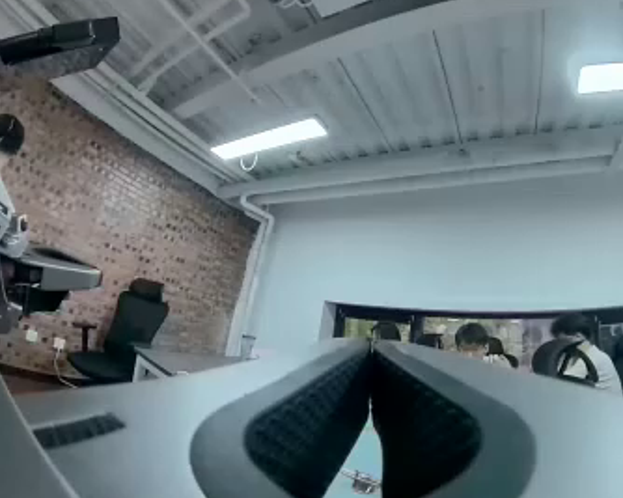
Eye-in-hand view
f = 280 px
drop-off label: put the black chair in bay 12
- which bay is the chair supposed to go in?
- bay 12
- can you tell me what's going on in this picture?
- it's a tilted view from a gripper in an office-like room, with a brick wall, an empty chair and some people near the windows.
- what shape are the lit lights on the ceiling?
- they're rectangular.
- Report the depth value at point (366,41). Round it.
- 1.2 m
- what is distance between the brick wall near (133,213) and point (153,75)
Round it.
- 1.2 m
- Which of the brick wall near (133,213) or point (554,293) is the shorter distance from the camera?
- point (554,293)
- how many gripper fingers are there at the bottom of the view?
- two fingers
